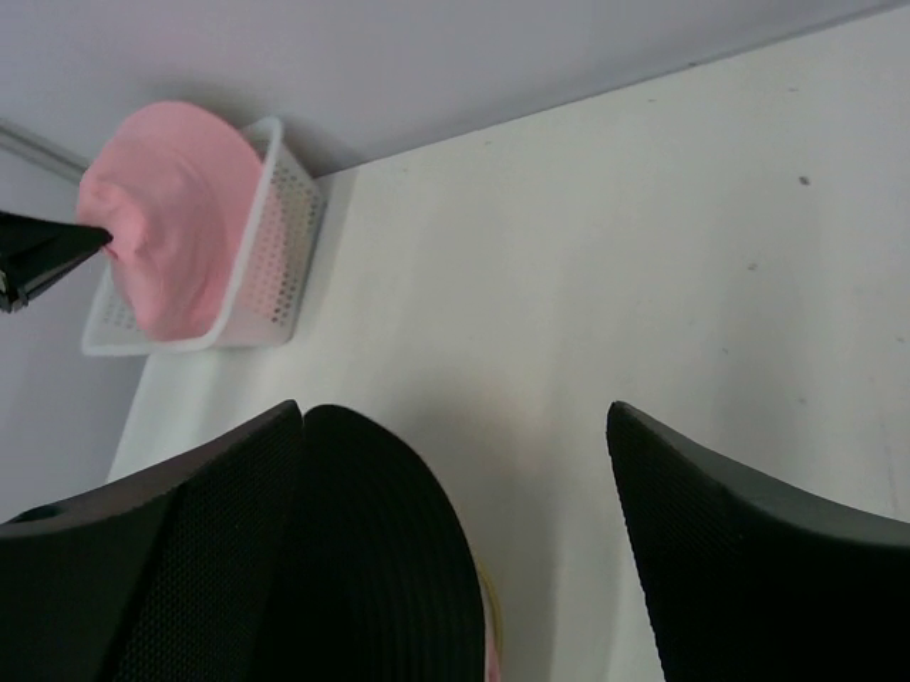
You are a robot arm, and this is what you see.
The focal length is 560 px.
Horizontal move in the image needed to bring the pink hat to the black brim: right.
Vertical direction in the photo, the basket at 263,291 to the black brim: down.
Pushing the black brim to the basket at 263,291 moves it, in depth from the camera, farther
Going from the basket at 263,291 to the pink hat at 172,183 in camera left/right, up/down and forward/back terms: 0.072 m left, 0.099 m up and 0.044 m back.
